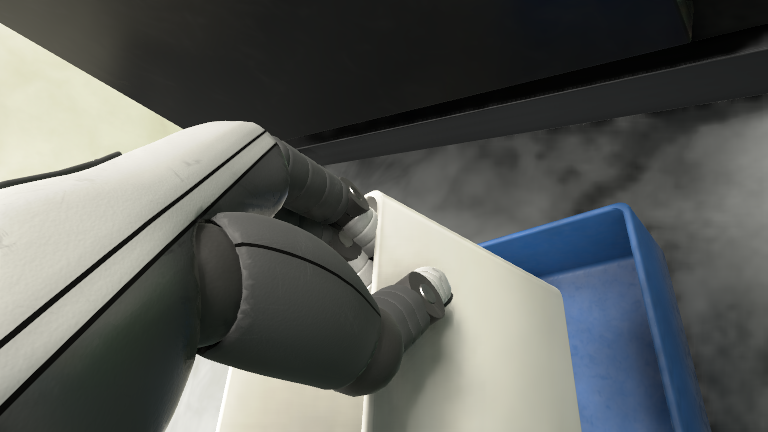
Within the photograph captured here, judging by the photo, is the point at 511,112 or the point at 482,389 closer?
the point at 482,389

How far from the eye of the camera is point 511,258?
374 millimetres

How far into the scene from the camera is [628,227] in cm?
29.5

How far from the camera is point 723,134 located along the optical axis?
35.9 centimetres

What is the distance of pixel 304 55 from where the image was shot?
1.375 feet

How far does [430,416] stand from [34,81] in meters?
3.130

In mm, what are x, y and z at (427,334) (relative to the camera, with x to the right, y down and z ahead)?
(15, 42, 171)

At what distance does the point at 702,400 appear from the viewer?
0.296 metres

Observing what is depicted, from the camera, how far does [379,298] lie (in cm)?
12.9

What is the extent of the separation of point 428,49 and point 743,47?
8.37 inches

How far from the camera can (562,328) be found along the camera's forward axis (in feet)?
0.781

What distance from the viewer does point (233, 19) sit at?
0.399 metres

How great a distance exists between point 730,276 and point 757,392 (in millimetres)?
73

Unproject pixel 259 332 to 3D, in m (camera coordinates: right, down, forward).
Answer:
(-0.022, 0.021, 0.086)

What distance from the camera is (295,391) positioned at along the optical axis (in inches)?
9.28

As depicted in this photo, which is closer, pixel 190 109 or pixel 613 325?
pixel 613 325

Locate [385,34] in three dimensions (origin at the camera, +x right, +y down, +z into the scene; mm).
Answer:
(1, -137, 365)

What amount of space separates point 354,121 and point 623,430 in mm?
357

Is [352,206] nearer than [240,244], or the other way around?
[240,244]

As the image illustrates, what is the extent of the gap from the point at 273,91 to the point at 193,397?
0.449 meters

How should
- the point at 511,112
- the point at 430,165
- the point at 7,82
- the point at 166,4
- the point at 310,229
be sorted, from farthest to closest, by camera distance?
the point at 7,82, the point at 430,165, the point at 511,112, the point at 166,4, the point at 310,229

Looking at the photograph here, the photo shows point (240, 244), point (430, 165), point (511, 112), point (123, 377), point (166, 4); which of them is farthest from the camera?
point (430, 165)
